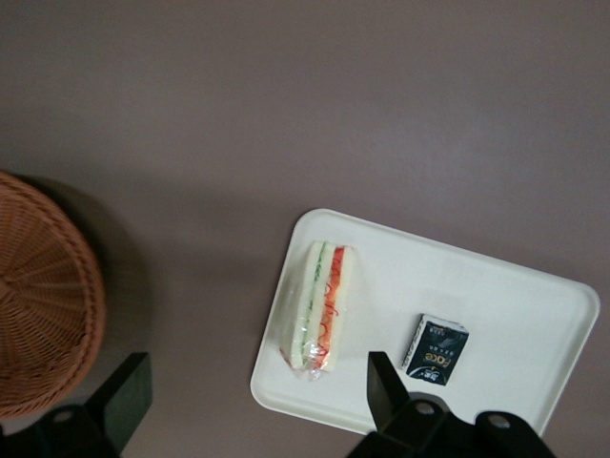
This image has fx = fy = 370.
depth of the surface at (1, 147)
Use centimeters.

Approx. 42.5 centimeters.

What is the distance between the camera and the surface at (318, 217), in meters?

Approx. 0.432 meters.

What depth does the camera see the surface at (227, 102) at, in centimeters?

Approx. 41.2 centimeters.

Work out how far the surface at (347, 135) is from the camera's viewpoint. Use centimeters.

Approx. 41.7 centimeters.

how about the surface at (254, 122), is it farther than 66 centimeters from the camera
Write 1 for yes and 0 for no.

0

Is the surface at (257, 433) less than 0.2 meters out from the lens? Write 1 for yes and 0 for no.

0

